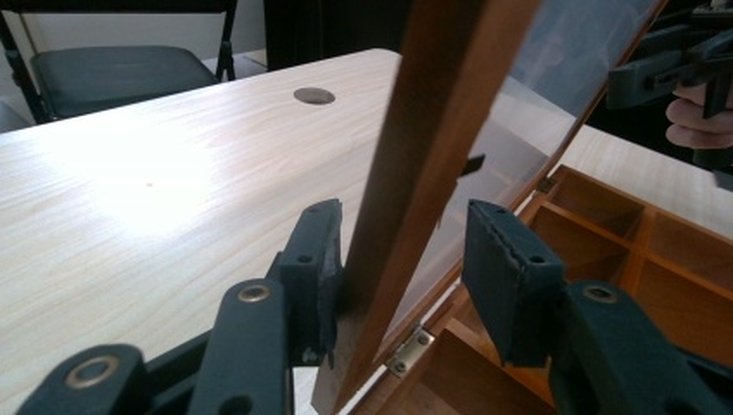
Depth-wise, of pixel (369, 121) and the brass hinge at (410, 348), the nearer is the brass hinge at (410, 348).
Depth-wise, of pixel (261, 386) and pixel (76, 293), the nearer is pixel (261, 386).
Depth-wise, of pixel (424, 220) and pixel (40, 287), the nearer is pixel (424, 220).
